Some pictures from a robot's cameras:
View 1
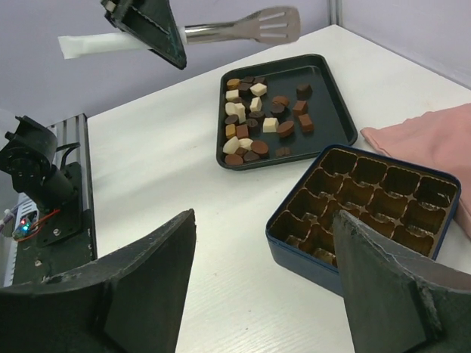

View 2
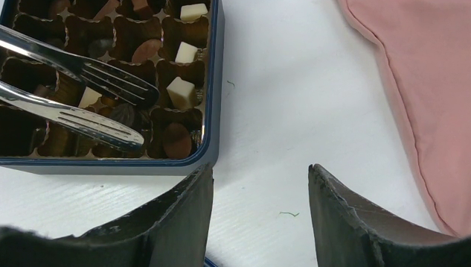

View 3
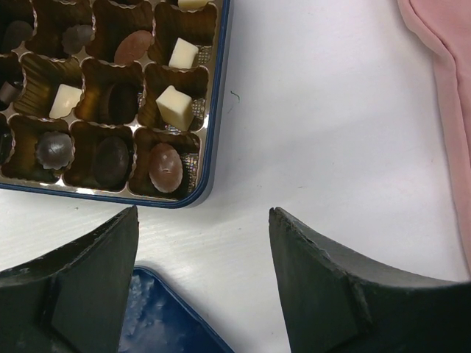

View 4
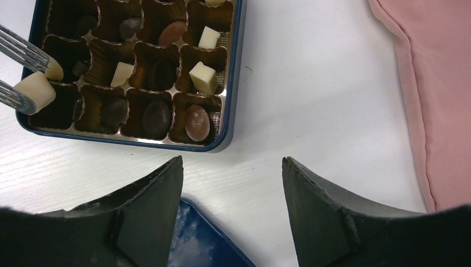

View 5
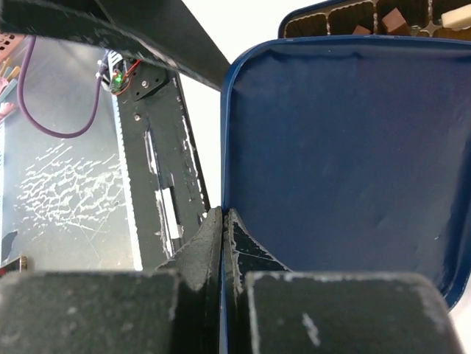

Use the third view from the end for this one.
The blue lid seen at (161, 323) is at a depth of twenty-three centimetres.
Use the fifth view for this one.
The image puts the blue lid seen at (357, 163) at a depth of seventeen centimetres.
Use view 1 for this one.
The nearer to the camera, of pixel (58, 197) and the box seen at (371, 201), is the box seen at (371, 201).
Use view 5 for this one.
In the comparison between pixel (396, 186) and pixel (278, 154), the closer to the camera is pixel (278, 154).
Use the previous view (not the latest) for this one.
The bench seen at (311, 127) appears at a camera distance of twenty-four centimetres.
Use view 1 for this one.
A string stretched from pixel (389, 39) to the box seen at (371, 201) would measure fifty-four centimetres.
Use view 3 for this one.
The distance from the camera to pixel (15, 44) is twenty-three centimetres.
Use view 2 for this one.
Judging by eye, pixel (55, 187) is thirty centimetres from the camera.
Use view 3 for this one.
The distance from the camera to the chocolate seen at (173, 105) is twenty-one centimetres.
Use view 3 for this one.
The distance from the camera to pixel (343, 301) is seven centimetres.
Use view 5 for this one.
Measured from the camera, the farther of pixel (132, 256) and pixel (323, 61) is pixel (132, 256).
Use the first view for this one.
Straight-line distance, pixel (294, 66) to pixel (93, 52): forty-nine centimetres.
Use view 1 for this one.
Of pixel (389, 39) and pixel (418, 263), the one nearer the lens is pixel (418, 263).
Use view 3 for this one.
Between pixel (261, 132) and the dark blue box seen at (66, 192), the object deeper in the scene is pixel (261, 132).
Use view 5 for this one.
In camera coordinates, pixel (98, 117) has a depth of fifty-three centimetres.
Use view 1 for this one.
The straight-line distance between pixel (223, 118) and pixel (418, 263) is fifty-nine centimetres.
